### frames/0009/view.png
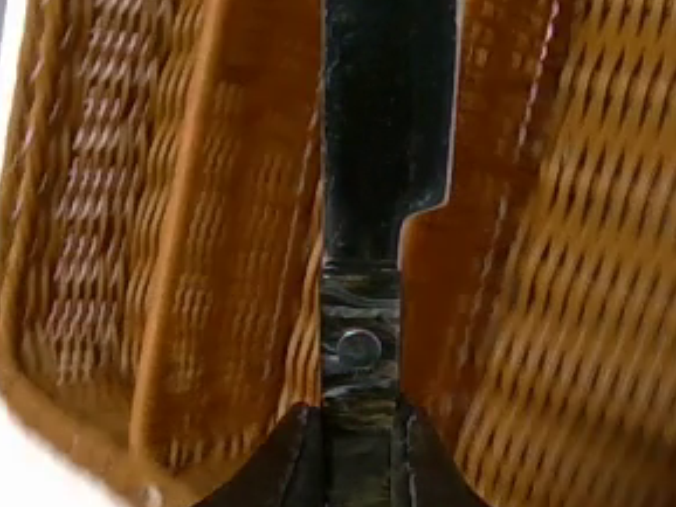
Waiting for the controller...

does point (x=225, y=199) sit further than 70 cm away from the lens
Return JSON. {"answer": false}
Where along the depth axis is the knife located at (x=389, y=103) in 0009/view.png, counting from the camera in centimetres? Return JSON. {"answer_cm": 11.7}
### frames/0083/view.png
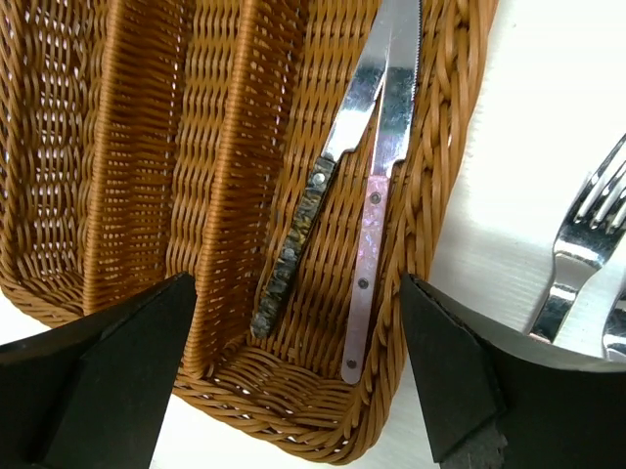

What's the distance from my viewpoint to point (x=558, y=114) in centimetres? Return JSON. {"answer_cm": 17.9}
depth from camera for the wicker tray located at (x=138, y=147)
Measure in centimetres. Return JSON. {"answer_cm": 23.6}
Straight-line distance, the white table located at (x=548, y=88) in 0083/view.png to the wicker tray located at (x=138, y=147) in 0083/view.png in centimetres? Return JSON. {"answer_cm": 22.8}
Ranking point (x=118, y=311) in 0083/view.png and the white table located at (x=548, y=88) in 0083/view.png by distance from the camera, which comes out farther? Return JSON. {"answer": "white table located at (x=548, y=88) in 0083/view.png"}
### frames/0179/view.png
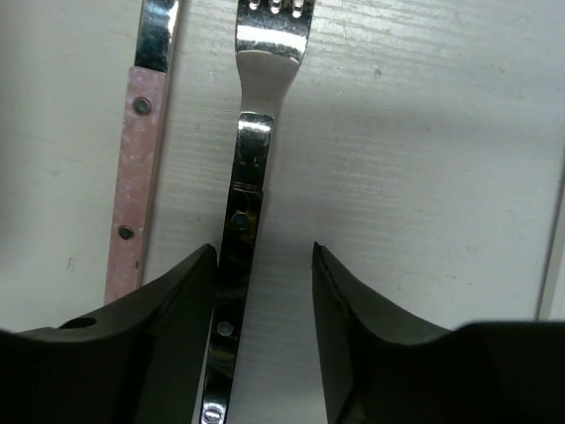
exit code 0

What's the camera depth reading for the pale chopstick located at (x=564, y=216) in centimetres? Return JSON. {"answer_cm": 14.4}
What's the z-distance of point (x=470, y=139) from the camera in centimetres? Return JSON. {"answer_cm": 13.6}
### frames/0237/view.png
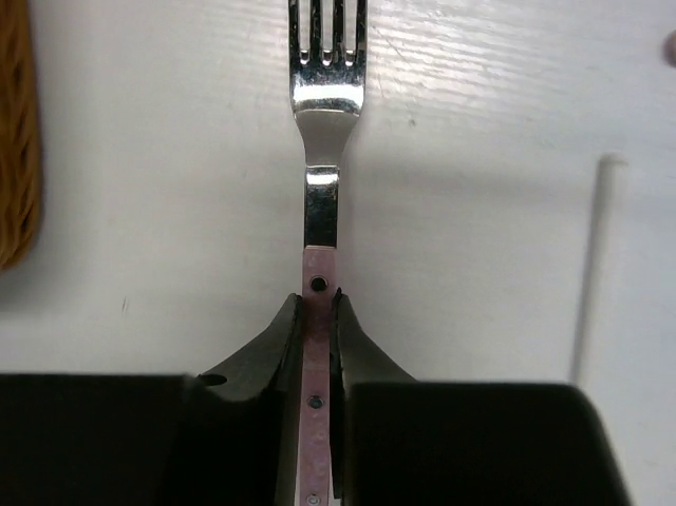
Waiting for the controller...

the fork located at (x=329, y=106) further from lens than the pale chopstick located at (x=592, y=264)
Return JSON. {"answer": false}
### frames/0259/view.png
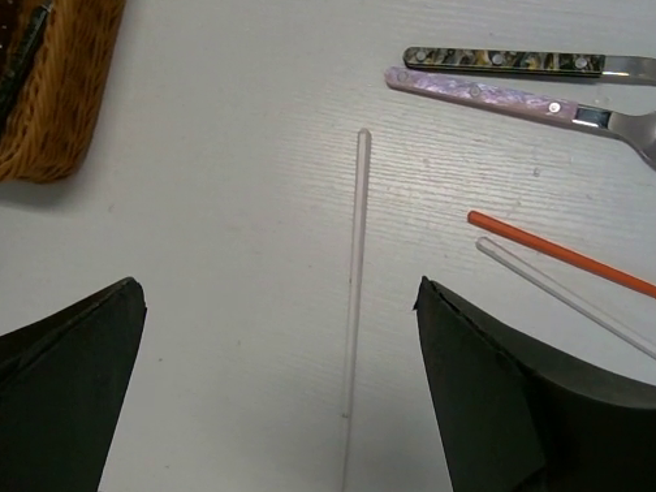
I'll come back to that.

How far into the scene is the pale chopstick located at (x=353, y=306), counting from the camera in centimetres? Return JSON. {"answer_cm": 32.9}
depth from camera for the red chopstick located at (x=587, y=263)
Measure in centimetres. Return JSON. {"answer_cm": 29.7}
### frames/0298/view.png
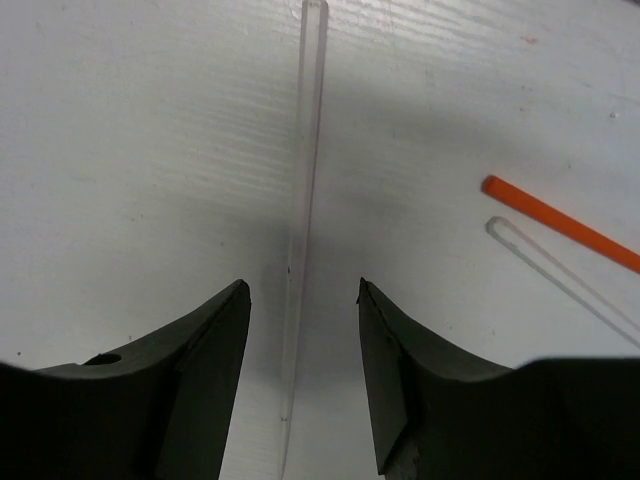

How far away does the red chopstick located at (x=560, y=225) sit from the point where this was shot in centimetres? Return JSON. {"answer_cm": 14.9}
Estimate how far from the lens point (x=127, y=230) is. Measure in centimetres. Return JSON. {"answer_cm": 16.3}
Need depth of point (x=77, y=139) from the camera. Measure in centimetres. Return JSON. {"answer_cm": 14.8}
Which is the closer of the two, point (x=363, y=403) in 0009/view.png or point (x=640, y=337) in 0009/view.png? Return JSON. {"answer": "point (x=363, y=403) in 0009/view.png"}
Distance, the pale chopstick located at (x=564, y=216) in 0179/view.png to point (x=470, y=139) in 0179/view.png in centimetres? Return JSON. {"answer_cm": 4.8}
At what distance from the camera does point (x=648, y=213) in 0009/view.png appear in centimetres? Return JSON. {"answer_cm": 24.2}
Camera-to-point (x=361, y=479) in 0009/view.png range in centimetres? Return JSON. {"answer_cm": 13.1}
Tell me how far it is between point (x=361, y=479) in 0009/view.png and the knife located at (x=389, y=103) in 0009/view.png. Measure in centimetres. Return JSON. {"answer_cm": 5.4}
